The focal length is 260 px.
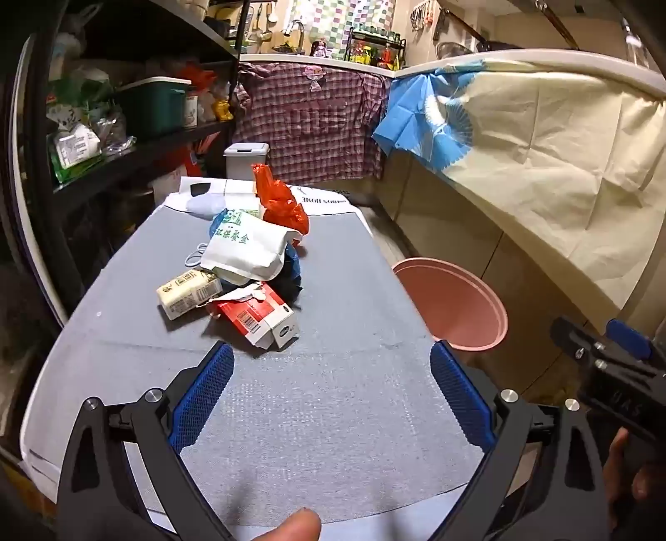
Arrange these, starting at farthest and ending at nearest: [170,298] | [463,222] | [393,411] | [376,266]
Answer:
1. [463,222]
2. [376,266]
3. [170,298]
4. [393,411]

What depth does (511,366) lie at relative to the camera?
44.2cm

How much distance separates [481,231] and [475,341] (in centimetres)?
28.6

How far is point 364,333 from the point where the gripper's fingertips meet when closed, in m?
0.16

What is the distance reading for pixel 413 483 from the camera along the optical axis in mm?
146

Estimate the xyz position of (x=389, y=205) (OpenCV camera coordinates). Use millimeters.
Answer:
(268, -315, 1179)

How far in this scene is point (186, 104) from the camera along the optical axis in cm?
57.7

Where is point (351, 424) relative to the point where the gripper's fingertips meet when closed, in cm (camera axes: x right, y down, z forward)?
(1.6, 9.6, 6.1)

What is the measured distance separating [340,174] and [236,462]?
4.348 feet

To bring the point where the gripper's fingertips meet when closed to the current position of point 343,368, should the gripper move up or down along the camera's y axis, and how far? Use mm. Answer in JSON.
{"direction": "down", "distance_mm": 61}

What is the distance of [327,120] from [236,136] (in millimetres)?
469

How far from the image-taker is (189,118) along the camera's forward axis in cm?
61.8

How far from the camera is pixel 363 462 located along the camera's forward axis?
0.16 metres

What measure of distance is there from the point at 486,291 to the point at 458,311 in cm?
8.5

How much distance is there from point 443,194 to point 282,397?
29.88 inches

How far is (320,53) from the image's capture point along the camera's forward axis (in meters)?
1.25

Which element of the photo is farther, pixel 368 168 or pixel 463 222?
pixel 368 168

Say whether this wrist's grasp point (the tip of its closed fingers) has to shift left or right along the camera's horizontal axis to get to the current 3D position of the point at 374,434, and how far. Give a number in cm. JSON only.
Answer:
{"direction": "right", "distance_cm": 3.5}

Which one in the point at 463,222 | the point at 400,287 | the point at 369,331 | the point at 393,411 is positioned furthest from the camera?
the point at 463,222

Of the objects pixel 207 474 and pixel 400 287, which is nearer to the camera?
pixel 207 474

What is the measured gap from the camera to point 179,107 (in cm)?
53.0

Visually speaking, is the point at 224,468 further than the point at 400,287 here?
No

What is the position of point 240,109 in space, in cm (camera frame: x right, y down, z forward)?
(-45.1, -78.0, 99.9)

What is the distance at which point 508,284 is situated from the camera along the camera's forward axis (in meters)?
0.48

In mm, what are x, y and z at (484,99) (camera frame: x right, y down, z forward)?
(361, -410, 430)

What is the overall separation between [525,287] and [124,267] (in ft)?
2.40

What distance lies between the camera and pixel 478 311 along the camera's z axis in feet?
1.56
